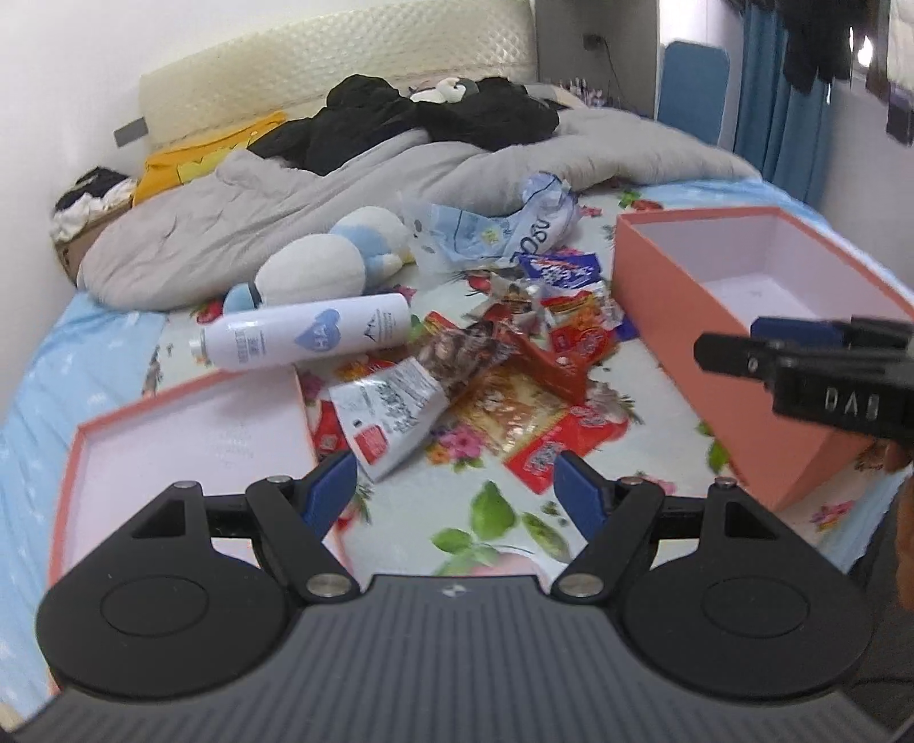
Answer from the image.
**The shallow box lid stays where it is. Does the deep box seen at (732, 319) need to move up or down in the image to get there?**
down

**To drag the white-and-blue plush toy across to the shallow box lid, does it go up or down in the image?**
down

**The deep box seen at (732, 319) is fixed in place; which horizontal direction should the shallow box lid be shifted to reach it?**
right

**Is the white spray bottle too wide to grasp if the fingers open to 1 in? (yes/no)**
yes

